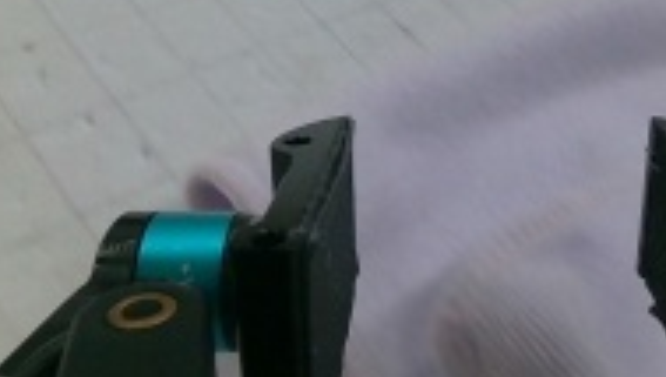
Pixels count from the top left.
estimated 3D distance, the surface at [19, 121] to the surface at [276, 329] (m) = 0.113
the surface at [466, 244] distance from lens (m) = 0.166
estimated depth of the surface at [347, 68] (m) = 0.196
closer one (the surface at [572, 160], the surface at [61, 290]) = surface at [61, 290]
proximity winner the surface at [167, 114] vs the surface at [276, 329] = surface at [276, 329]
the surface at [19, 121] depth from viewpoint (m) = 0.167
direct distance the surface at [167, 114]–the surface at [466, 244] (m) = 0.073
